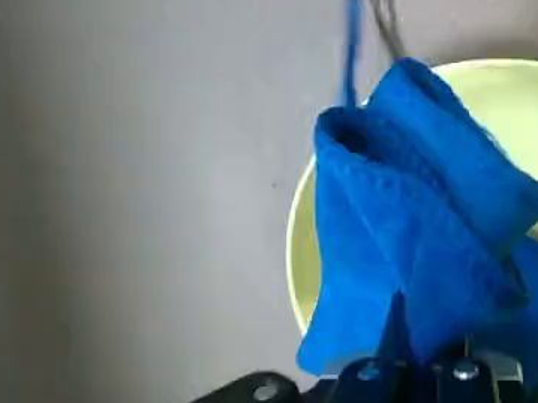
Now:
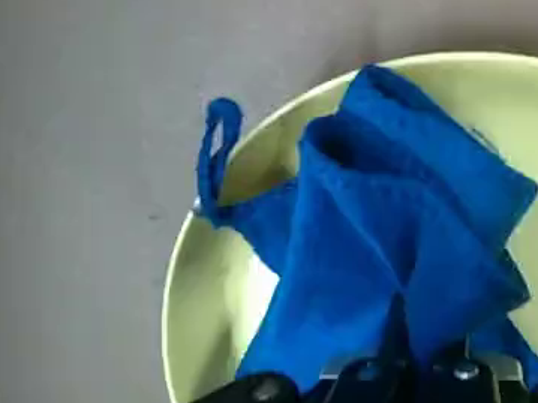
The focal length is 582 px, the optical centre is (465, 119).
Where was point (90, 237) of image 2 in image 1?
[223, 200]
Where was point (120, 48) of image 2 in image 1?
[238, 61]
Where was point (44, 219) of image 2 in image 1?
[190, 188]
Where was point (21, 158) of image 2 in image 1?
[173, 143]
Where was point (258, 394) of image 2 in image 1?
on the gripper
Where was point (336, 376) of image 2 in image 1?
on the gripper
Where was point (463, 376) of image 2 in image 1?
on the gripper
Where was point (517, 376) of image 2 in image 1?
on the gripper
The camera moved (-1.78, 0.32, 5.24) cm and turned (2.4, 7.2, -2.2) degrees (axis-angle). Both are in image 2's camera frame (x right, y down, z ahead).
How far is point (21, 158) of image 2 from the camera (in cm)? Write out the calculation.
In image 1: (173, 143)
Lens distortion: small
Corrected for the turn = (173, 143) rotated by (-2.4, -7.2, 2.2) degrees = (73, 157)
Parallax in x = 73 − 21 = 52 px
Pixels from centre = 73 − 465 = -392 px
Depth = (focal length × move right − pixels from centre × move ahead) ÷ parallax = (582 × (-1.78) − (-392) × 5.24) ÷ 52 = (-1035.96 − (-2054.08)) ÷ 52 = 1018.12 ÷ 52 = 19.6 cm
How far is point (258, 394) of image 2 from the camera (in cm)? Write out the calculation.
In image 1: it moves with the camera, so can't triangulate
Depth ≈ 10.1 cm
